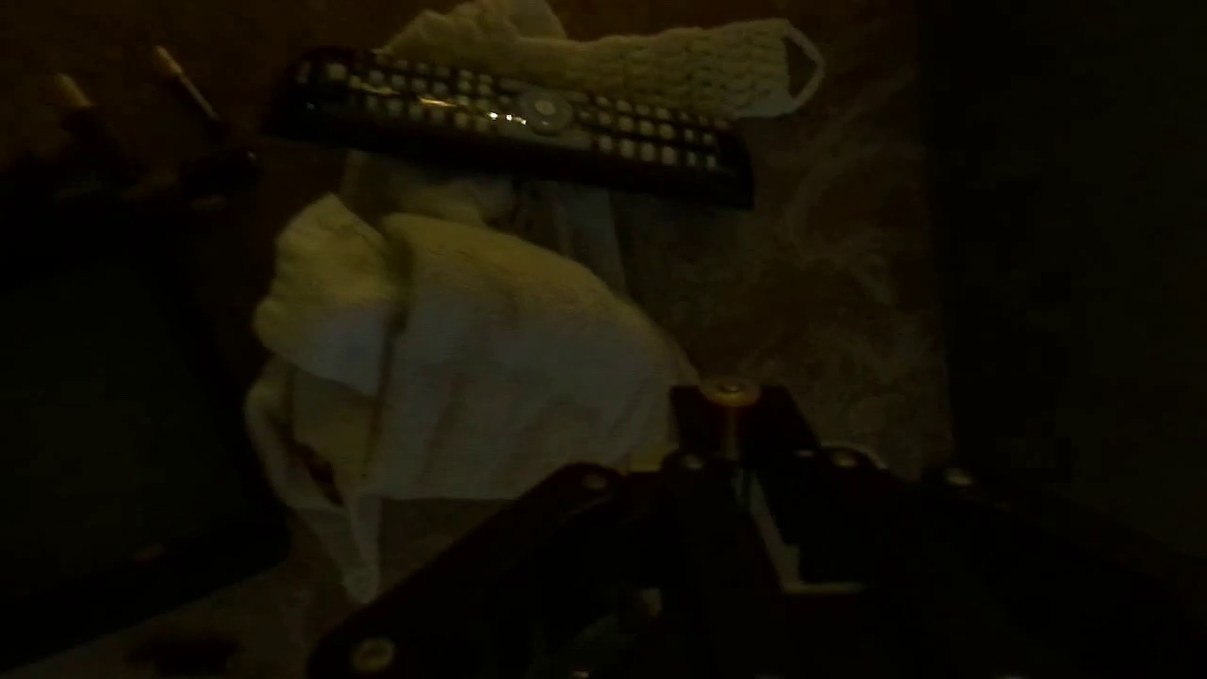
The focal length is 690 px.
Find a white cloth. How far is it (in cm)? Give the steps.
Pixel: (467, 371)
Opposite edges: (256, 445), (590, 273)
Size in the image = √((590 − 256)² + (445 − 273)²) = 376 px
Physical size ≈ 16.9 cm
Depth = focal length × physical size / size in the image = 690 × 16.9 / 376 = 31.0 cm
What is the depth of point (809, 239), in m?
0.360
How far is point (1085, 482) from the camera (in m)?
0.315
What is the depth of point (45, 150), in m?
0.316
